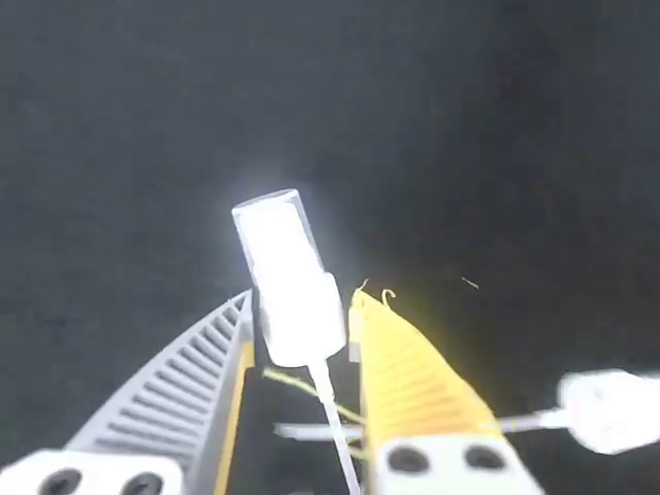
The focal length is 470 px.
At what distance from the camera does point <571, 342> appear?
14.7 centimeters, roughly.
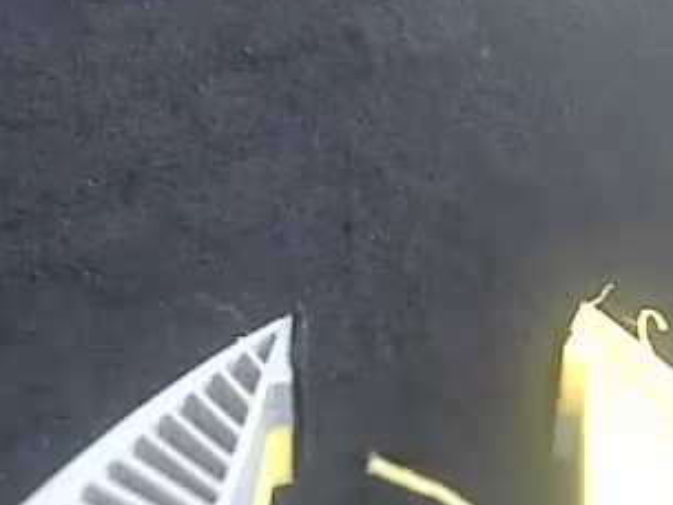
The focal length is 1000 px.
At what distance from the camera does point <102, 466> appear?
10.2 centimeters, roughly.
